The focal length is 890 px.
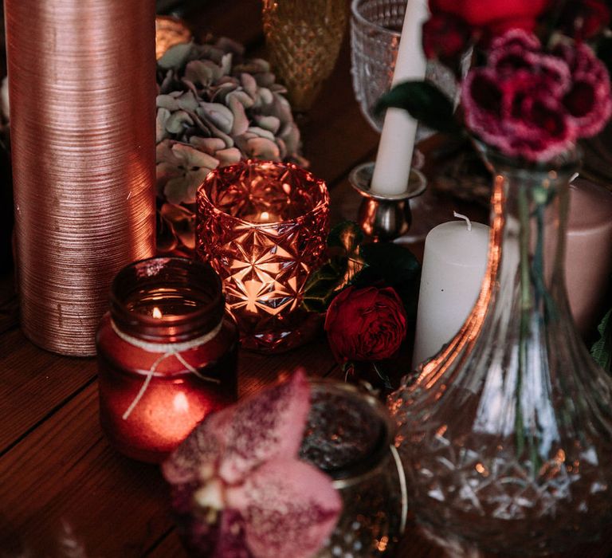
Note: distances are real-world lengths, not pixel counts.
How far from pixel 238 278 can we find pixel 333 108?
1.43 feet

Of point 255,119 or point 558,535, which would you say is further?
point 255,119

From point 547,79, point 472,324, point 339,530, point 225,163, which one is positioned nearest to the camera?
point 547,79

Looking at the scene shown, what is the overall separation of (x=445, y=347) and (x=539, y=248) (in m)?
0.13

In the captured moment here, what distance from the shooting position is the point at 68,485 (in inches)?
22.5

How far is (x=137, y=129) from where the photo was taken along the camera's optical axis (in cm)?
62

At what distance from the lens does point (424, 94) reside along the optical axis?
0.45 meters

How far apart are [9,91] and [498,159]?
36 cm

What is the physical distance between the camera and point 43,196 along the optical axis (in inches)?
24.6

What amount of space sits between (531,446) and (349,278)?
0.22 m

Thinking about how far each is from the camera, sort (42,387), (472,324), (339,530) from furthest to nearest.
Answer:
(42,387) → (472,324) → (339,530)

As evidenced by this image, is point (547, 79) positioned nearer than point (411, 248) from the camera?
Yes

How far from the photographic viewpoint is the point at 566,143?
0.40m

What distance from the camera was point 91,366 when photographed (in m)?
0.68

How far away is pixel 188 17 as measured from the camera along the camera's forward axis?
1167 millimetres

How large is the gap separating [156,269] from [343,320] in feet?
0.45

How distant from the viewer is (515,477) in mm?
507

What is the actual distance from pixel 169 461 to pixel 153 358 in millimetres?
99

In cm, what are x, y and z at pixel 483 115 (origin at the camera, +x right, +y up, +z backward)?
(8, 7, -40)

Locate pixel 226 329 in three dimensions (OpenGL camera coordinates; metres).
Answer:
(-0.05, -0.03, -0.59)

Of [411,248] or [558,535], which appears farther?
[411,248]

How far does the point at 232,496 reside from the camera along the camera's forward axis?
443mm

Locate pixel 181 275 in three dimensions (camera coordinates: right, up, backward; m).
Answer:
(-0.08, 0.00, -0.60)
